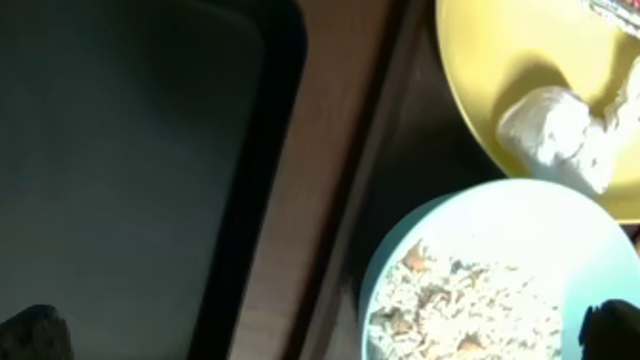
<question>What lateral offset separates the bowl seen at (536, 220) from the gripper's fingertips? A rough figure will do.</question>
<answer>Right by 9 centimeters.</answer>
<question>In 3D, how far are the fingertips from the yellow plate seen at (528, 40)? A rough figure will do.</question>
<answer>Roughly 22 centimeters.</answer>
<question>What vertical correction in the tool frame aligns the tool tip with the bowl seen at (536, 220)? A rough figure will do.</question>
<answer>Down by 8 centimeters.</answer>
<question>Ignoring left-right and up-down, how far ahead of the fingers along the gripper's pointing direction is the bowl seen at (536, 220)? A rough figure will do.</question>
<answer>Roughly 14 centimeters.</answer>
